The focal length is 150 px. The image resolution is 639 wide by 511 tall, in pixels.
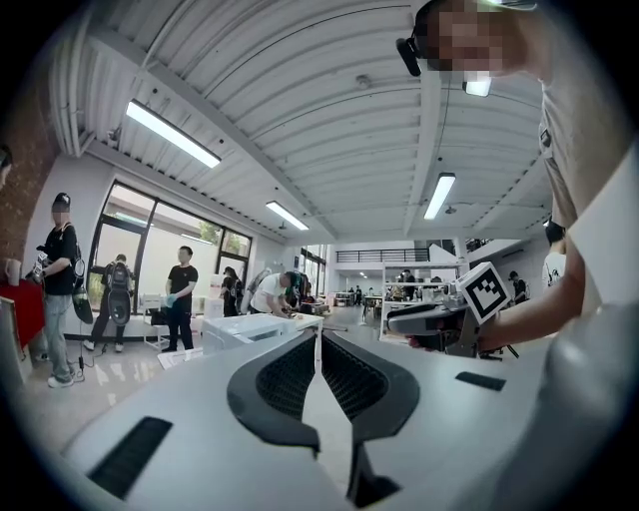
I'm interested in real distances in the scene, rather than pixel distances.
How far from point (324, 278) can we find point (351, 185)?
4.226 meters

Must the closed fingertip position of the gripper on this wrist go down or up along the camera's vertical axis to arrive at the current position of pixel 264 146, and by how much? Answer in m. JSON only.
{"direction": "up", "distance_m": 1.474}

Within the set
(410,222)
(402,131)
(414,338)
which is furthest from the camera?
(410,222)

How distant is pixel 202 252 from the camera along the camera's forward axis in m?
2.979

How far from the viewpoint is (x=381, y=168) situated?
6.128 feet

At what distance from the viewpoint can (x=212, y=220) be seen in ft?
10.189

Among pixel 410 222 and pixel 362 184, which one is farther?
pixel 410 222

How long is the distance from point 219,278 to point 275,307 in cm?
179.1

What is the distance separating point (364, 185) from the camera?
7.463 ft

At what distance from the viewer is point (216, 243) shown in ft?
10.866

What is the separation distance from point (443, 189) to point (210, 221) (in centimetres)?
457.4

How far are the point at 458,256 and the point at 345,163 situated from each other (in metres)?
3.803

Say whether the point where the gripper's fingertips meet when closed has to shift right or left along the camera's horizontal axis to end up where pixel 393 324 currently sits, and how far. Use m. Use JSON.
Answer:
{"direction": "right", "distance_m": 0.110}

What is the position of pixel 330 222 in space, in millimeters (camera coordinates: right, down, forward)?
(281, -934, 3787)

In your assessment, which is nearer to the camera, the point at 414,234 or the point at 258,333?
the point at 258,333

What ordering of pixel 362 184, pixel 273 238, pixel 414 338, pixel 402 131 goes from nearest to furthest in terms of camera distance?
pixel 414 338
pixel 402 131
pixel 362 184
pixel 273 238

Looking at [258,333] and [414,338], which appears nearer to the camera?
[414,338]

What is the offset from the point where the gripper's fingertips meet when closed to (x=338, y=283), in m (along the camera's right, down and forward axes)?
(0.814, 1.057, 6.324)

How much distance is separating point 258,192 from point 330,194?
1366 millimetres

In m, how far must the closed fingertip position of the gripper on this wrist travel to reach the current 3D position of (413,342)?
0.223

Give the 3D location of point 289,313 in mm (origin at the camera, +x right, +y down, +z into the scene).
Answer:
(-482, 867, 2244)

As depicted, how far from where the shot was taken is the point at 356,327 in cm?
402.9

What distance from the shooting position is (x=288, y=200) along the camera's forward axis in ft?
9.345

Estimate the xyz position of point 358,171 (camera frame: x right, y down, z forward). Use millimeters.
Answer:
(567, -1274, 1979)

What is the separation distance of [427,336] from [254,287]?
2275mm

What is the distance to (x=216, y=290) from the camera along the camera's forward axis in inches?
107.79

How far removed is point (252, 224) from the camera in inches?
152.18
